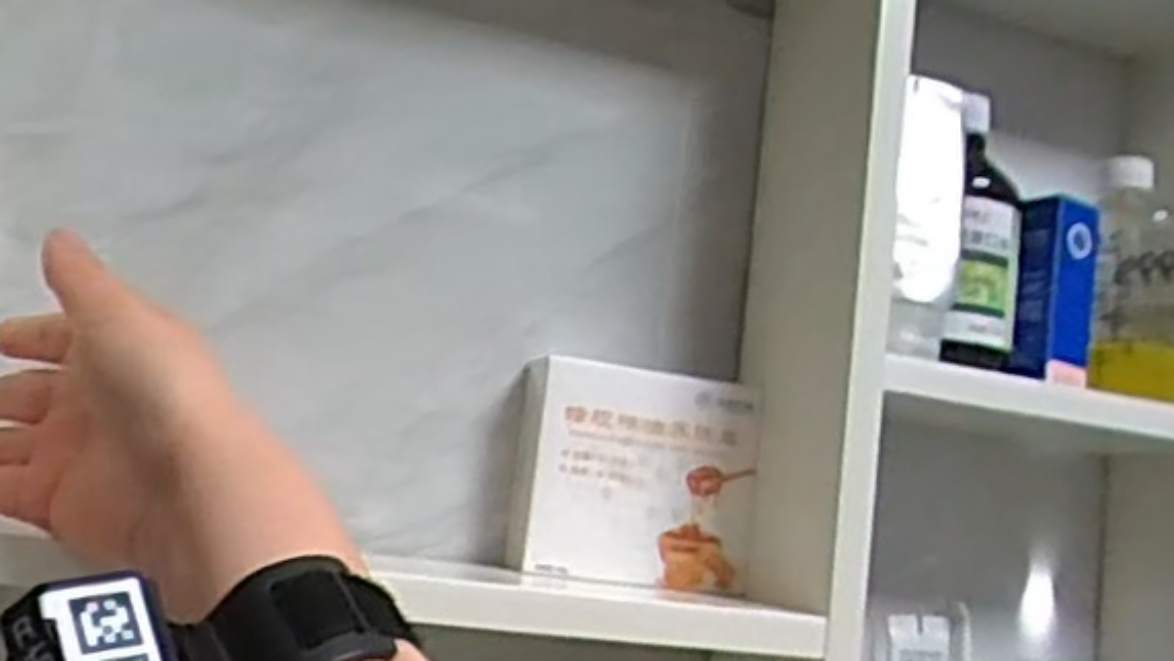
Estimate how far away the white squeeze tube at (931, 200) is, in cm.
55.2
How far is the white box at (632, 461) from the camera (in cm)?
55.5
